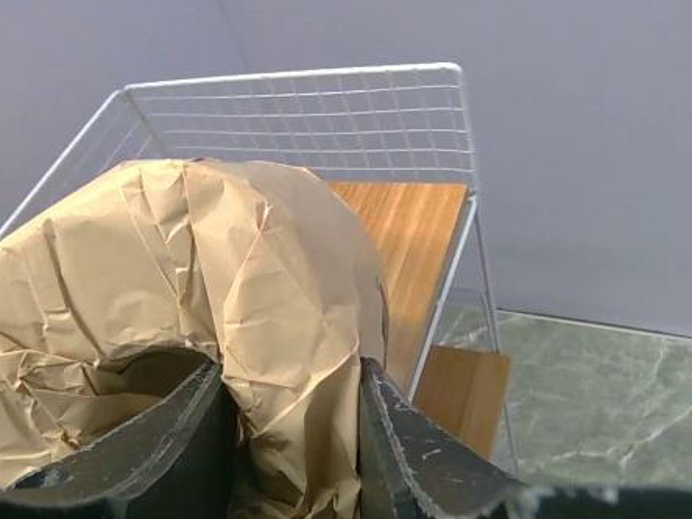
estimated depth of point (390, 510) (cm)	8
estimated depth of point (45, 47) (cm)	38
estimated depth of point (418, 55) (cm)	52
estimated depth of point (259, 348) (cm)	11
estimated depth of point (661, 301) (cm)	65
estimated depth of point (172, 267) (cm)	12
